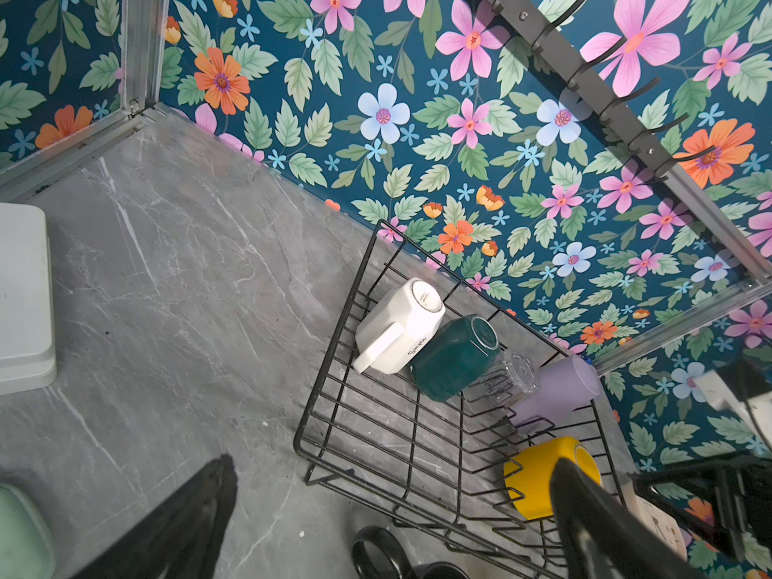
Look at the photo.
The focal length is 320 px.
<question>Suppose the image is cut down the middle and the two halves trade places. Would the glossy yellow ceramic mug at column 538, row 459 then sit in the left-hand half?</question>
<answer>Yes.</answer>
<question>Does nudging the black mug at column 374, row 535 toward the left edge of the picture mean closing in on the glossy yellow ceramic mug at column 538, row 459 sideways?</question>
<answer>No.</answer>
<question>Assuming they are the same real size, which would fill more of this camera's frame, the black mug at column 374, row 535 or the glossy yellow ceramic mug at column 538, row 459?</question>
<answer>The black mug.</answer>
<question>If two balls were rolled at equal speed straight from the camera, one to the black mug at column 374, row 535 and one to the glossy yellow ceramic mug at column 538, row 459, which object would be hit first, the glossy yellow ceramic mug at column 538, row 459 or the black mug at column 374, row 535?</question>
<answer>The black mug.</answer>
